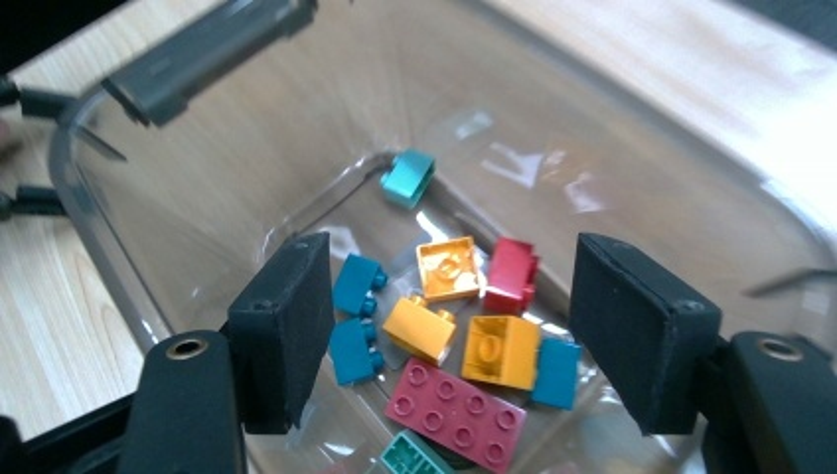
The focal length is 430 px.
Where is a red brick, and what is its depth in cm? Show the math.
Location: (512, 275)
Edge pixels: (506, 312), (516, 241)
Apparent size = sqrt((516 - 506)^2 + (312 - 241)^2) = 72 px
Real size: about 3.7 cm
Depth = focal length * real size / apparent size = 430 * 3.7 / 72 = 22.1 cm
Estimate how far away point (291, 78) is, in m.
0.223
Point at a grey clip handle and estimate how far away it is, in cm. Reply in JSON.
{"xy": [208, 54], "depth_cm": 18.9}
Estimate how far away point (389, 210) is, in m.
0.277
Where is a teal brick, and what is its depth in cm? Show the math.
Location: (409, 178)
Edge pixels: (394, 202), (418, 153)
Apparent size = sqrt((418 - 394)^2 + (202 - 153)^2) = 55 px
Real size: about 3.5 cm
Depth = focal length * real size / apparent size = 430 * 3.5 / 55 = 27.4 cm
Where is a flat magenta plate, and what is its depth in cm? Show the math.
Location: (455, 413)
Edge pixels: (397, 386), (514, 444)
Apparent size = sqrt((514 - 397)^2 + (444 - 386)^2) = 131 px
Real size: about 6.2 cm
Depth = focal length * real size / apparent size = 430 * 6.2 / 131 = 20.4 cm
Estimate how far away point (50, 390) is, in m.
0.256
